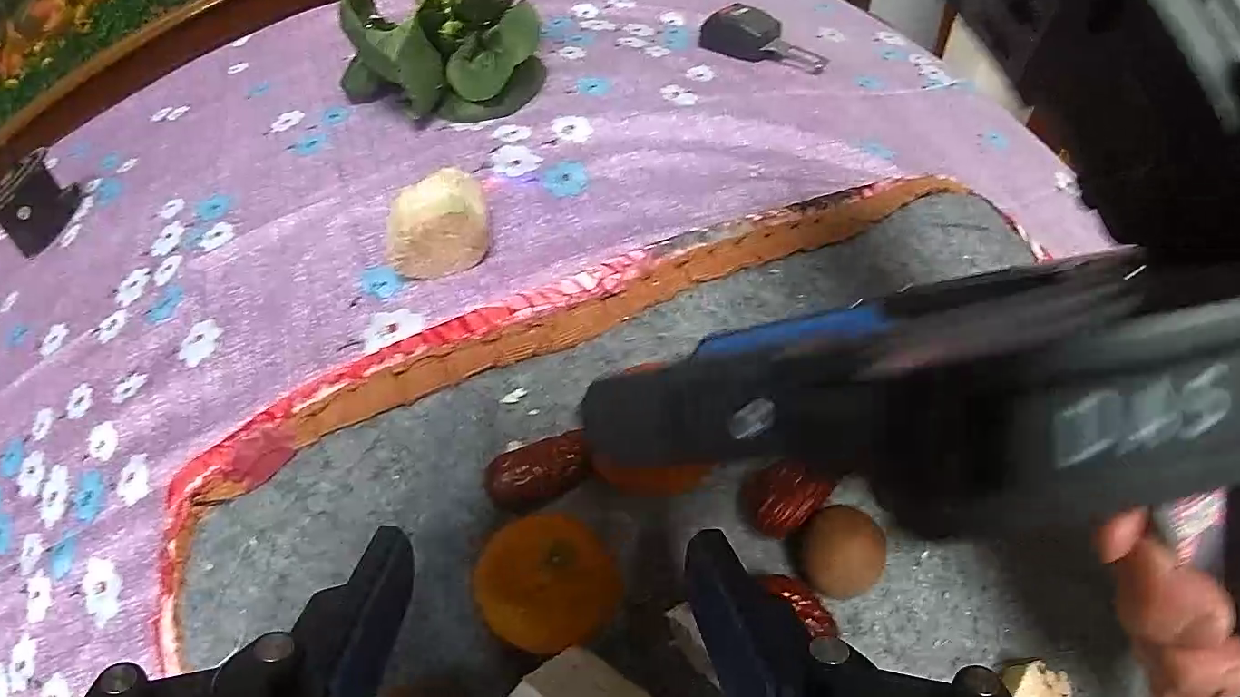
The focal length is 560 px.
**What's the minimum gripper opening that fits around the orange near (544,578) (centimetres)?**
3.2 centimetres.

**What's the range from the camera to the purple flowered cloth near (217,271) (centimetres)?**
22.9 centimetres.

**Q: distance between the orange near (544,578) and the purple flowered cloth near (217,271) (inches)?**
8.5 inches.

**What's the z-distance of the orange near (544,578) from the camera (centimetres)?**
11.9 centimetres.

